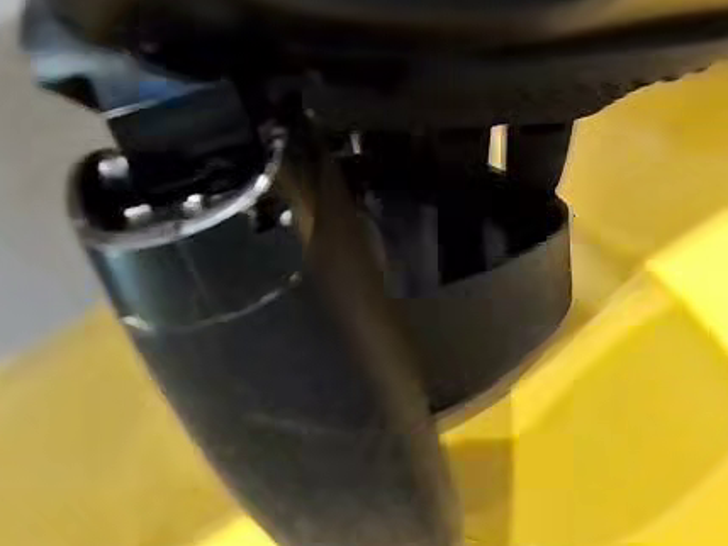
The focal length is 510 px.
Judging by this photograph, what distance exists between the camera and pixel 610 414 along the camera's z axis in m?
0.13

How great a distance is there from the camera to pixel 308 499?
72mm

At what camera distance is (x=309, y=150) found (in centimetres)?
6.2

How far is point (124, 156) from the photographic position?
6.3 cm

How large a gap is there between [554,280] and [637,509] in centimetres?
6.2

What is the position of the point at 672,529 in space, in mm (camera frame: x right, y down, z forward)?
(68, 57, 108)

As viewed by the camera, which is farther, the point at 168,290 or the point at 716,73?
the point at 716,73

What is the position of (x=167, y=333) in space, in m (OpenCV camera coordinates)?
(-0.022, 0.007, 0.061)

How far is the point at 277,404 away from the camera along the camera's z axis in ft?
0.21

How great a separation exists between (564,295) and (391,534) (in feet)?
0.18

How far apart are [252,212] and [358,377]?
0.083 feet

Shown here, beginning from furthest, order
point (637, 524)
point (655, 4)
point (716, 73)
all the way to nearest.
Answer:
point (716, 73) → point (637, 524) → point (655, 4)

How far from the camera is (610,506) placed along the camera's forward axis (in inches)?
4.60

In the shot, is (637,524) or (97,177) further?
(637,524)

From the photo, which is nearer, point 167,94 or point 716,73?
point 167,94

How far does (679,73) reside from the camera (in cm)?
6.0

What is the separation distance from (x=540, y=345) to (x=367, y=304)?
4.5 centimetres

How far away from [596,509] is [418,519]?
0.07 meters

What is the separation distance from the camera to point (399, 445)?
2.85 inches

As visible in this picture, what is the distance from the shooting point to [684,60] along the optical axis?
56mm

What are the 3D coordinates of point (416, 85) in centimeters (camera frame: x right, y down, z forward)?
(0.6, -2.3, 6.1)

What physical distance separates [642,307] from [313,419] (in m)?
0.11

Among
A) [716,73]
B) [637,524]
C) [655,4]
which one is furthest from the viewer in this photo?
[716,73]
